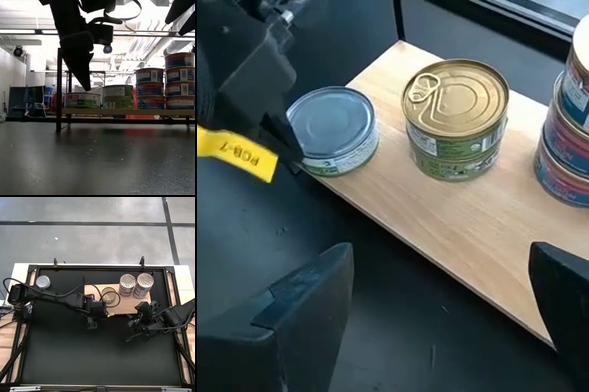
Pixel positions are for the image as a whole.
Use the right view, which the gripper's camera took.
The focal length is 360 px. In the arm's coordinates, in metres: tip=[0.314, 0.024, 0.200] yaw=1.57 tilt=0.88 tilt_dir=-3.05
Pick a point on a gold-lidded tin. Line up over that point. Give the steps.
Gold-lidded tin: at (455, 120)
Spot straight below the gripper: (454, 348)
Gap right in the picture ≈ 0.011 m
Gap up in the picture ≈ 0.147 m
Picture right, in the arm's axes = (cos(yaw), sin(yaw)) = (cos(1.57), sin(1.57)) = (0.001, 1.000)
Picture up, in the arm's axes = (-sin(yaw), cos(yaw)) = (-1.000, 0.001)
Move = gap right × picture right + gap up × picture up = 0.011 × (0.001, 1.000) + 0.147 × (-1.000, 0.001) = (-0.147, 0.011) m
Goal = tip + move = (0.314, 0.024) + (-0.147, 0.011) = (0.167, 0.035) m
Length of the move = √((-0.147)² + 0.011²) = 0.147 m
Lined up before the move (within 0.02 m)? 0.147 ≥ 0.02, so no
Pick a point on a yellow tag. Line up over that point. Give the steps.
Yellow tag: at (227, 155)
Spot straight below the gripper: (454, 348)
Gap right in the picture ≈ -0.128 m
Gap up in the picture ≈ 0.090 m
Picture right, in the arm's axes = (cos(yaw), sin(yaw)) = (cos(1.57), sin(1.57)) = (0.001, 1.000)
Picture up, in the arm's axes = (-sin(yaw), cos(yaw)) = (-1.000, 0.001)
Move = gap right × picture right + gap up × picture up = -0.128 × (0.001, 1.000) + 0.090 × (-1.000, 0.001) = (-0.090, -0.128) m
Goal = tip + move = (0.314, 0.024) + (-0.090, -0.128) = (0.224, -0.104) m
Length of the move = √((-0.090)² + (-0.128)²) = 0.156 m
Lined up before the move (within 0.02 m)? 0.156 ≥ 0.02, so no
